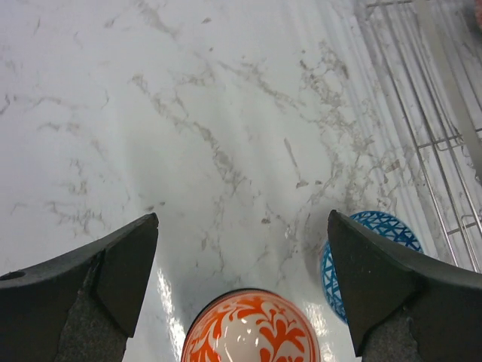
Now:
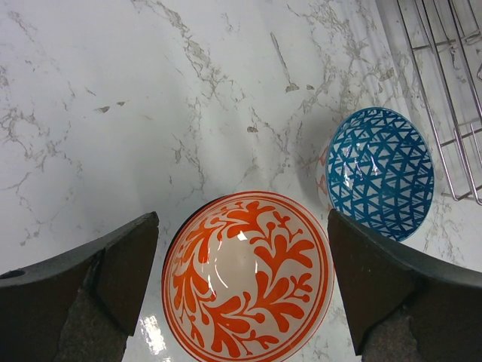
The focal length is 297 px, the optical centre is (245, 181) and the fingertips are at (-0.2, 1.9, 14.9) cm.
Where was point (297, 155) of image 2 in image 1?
[305, 242]
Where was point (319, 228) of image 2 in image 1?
[307, 322]
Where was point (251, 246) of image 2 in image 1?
[257, 326]
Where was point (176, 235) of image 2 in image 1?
[194, 321]
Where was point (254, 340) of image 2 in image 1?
out of view
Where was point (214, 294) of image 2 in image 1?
out of view
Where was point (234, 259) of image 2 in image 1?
[242, 337]
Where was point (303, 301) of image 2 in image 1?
out of view
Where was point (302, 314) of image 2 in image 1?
out of view
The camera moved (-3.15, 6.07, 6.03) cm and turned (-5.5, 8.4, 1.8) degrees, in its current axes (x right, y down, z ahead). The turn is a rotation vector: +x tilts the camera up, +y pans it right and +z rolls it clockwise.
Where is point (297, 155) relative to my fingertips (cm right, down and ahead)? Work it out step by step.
Same point in image 1: (305, 242)
Lens distortion: small
Without the rotation = (305, 242) rotated by (5.5, -8.4, -1.8) degrees = (261, 211)
Shift in y = 211 − 155 = 56 px
Pixels from centre = 211 − 181 = 30 px
Depth = (focal length × move down − pixels from centre × move ahead) ÷ shift = (297 × 6.07 − 30 × 6.03) ÷ 56 = (1802.79 − 180.9) ÷ 56 = 1621.89 ÷ 56 = 29.0 cm
Right of the camera = (x − centre x) × depth ÷ focal length = (297 − 245) × 29.0 ÷ 297 = 5.1 cm
Down from the camera = (y − centre y) × depth ÷ focal length = (155 − 181) × 29.0 ÷ 297 = -2.5 cm
From the fingertips = (right, down, depth) − fingertips = (5.1, -2.5, 29.0) − (-0.2, 1.9, 14.9) = (5.3, -4.4, 14.1) cm
Between the fingers? no
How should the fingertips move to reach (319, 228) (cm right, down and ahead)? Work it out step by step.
Same point in image 1: (307, 322)
Lens distortion: small
Without the rotation = (307, 322) rotated by (5.5, -8.4, -1.8) degrees = (265, 285)
Shift in y = 285 − 228 = 57 px
Pixels from centre = 285 − 181 = 104 px
Depth = (focal length × move down − pixels from centre × move ahead) ÷ shift = (297 × 6.07 − 104 × 6.03) ÷ 57 = (1802.79 − 627.12) ÷ 57 = 1175.67 ÷ 57 = 20.6 cm
Right of the camera = (x − centre x) × depth ÷ focal length = (319 − 245) × 20.6 ÷ 297 = 5.1 cm
Down from the camera = (y − centre y) × depth ÷ focal length = (228 − 181) × 20.6 ÷ 297 = 3.3 cm
From the fingertips = (right, down, depth) − fingertips = (5.1, 3.3, 20.6) − (-0.2, 1.9, 14.9) = (5.3, 1.4, 5.7) cm
Between the fingers? no
